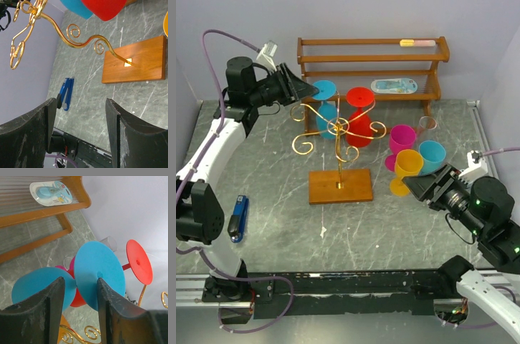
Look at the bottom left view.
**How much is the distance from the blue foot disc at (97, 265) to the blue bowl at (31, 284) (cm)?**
I get 11.2 cm.

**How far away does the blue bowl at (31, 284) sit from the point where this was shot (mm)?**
Around 216 mm.

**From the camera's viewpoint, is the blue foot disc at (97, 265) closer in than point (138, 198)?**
Yep.

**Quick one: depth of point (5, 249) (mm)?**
Depth: 439 mm.

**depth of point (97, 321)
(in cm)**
The depth is 61.1 cm.

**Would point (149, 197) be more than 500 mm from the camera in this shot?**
Yep.

